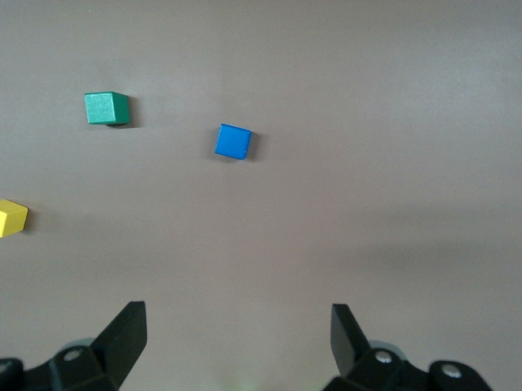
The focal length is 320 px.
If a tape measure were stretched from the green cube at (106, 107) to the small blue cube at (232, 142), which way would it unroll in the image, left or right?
right
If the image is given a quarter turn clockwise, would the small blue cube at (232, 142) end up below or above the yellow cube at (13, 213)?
below
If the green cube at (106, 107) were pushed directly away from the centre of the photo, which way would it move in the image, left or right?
left
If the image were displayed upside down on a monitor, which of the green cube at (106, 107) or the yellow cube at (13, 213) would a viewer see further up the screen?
the yellow cube
